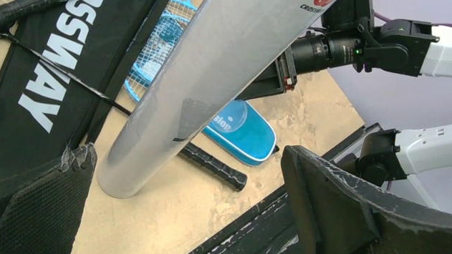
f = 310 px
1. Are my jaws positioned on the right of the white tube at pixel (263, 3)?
No
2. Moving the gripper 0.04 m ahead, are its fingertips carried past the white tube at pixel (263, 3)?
No
